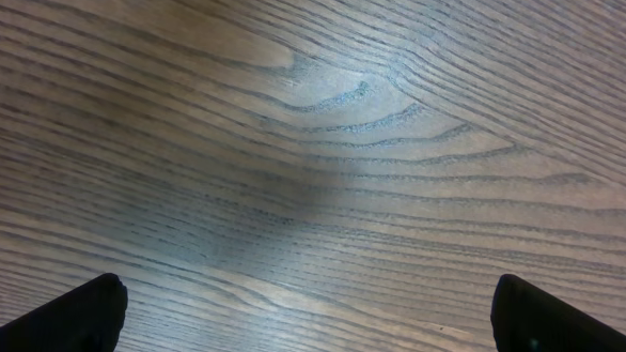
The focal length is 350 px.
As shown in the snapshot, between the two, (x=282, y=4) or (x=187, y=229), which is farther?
(x=187, y=229)

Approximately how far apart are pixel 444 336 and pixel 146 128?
21.9 centimetres

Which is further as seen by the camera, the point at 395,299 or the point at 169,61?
the point at 395,299

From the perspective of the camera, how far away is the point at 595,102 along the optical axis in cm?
19.7

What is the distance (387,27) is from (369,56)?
16 mm

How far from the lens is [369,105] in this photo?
180 mm

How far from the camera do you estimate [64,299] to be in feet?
0.241

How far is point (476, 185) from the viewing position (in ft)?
0.659

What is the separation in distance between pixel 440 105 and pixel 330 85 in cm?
6.0

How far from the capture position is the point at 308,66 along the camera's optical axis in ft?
0.560

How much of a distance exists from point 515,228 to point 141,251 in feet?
0.713

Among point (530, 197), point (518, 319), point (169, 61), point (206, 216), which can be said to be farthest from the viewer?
point (530, 197)

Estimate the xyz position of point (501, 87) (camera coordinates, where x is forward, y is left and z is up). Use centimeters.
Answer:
(18.7, -10.1, 4.8)

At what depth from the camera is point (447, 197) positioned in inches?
7.90

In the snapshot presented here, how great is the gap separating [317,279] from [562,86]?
0.571 feet

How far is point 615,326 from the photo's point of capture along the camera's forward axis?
0.245 metres

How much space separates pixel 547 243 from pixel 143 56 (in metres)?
0.253

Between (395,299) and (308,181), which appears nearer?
(308,181)

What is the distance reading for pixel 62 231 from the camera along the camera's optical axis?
17.6cm

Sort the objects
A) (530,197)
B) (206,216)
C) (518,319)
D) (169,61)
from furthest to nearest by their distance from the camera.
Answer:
(530,197) > (206,216) > (169,61) > (518,319)

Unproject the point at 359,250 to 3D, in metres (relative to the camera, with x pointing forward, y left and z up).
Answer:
(0.202, -0.027, -0.043)

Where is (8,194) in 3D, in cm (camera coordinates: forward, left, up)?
(16.7, 15.2, -0.9)

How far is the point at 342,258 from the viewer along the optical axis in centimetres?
20.2
